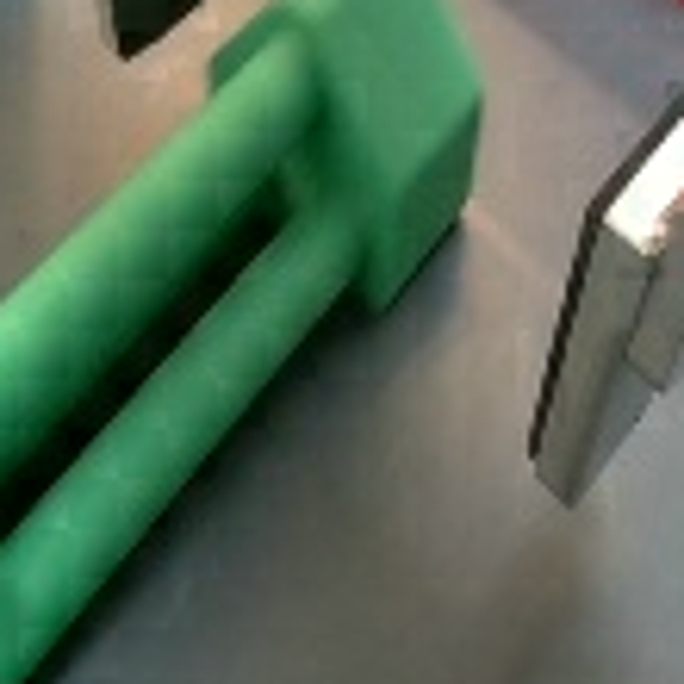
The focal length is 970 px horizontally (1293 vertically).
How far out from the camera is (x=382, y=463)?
5.87 inches

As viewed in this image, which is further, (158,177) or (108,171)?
(108,171)

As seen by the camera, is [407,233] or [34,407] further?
[407,233]

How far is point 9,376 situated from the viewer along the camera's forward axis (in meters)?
0.116

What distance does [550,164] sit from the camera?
186 mm

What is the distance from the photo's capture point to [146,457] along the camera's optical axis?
131mm

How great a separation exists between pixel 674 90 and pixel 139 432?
4.94 inches

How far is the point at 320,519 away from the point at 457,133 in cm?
5.2

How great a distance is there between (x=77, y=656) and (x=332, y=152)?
2.68 inches

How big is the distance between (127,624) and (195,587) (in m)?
0.010

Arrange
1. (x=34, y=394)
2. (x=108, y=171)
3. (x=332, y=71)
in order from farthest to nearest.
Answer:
(x=108, y=171)
(x=332, y=71)
(x=34, y=394)

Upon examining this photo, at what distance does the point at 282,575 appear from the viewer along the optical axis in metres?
0.138

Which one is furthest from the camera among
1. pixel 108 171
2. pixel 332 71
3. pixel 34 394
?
pixel 108 171

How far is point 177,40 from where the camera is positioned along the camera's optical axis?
0.199m

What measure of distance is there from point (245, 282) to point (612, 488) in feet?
0.199

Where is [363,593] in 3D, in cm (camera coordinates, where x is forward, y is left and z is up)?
(13.8, -0.3, -2.7)

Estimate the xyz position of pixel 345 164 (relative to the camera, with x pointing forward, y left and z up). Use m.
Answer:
(0.152, 0.000, 0.021)

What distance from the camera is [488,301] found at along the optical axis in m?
0.167

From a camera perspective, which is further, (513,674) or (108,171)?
(108,171)

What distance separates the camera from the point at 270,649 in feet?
0.434

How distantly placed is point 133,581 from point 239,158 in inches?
1.87

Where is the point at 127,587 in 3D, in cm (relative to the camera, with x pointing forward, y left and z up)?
(13.6, 3.0, -2.6)

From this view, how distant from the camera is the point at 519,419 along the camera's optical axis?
6.10 inches
